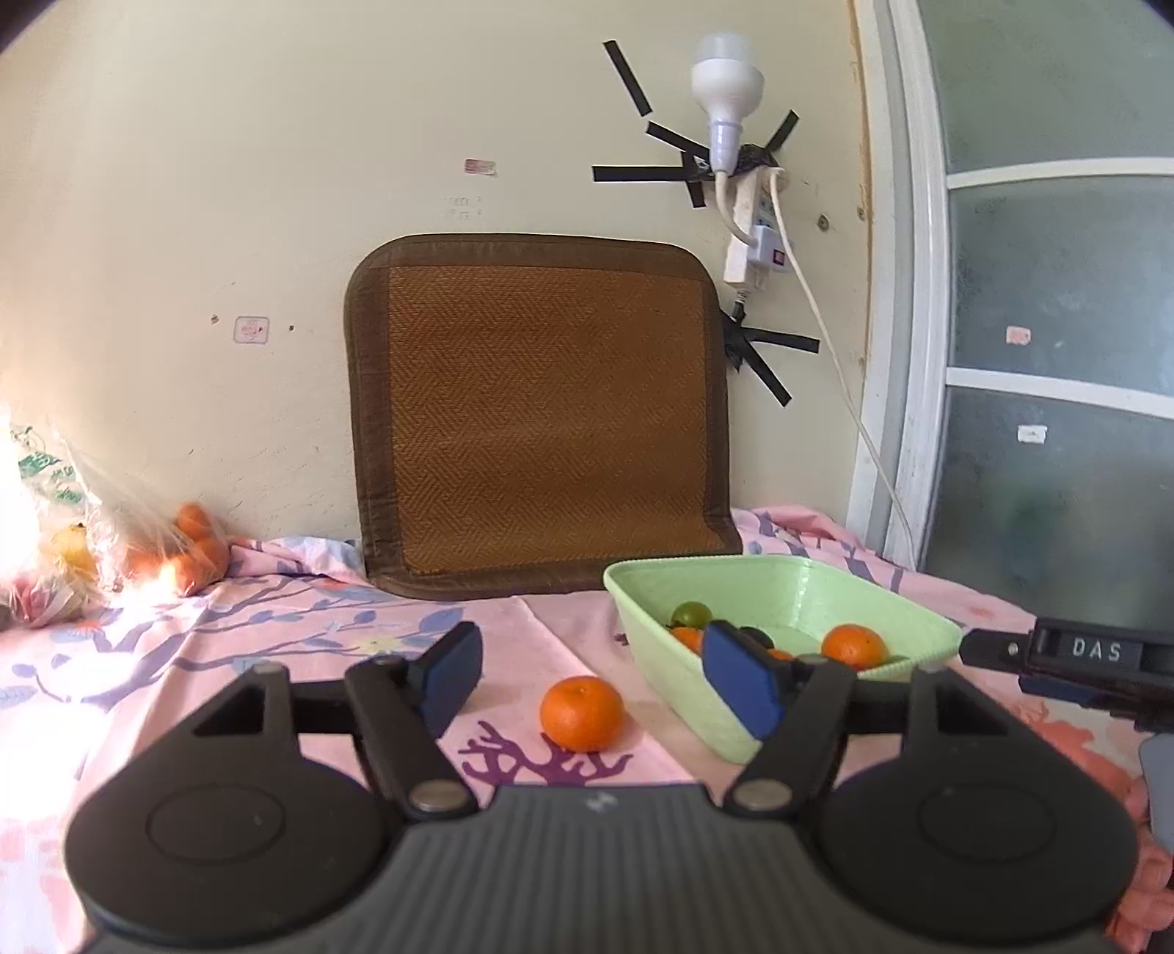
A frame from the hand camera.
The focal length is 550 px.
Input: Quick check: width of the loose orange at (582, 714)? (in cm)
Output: about 3.8cm
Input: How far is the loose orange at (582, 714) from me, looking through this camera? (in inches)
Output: about 8.6in
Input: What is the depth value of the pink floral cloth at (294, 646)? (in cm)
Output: about 28.0cm
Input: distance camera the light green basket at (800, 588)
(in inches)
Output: about 14.3in
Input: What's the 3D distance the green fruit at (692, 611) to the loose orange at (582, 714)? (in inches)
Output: about 5.1in
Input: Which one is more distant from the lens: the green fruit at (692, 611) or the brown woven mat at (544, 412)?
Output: the brown woven mat
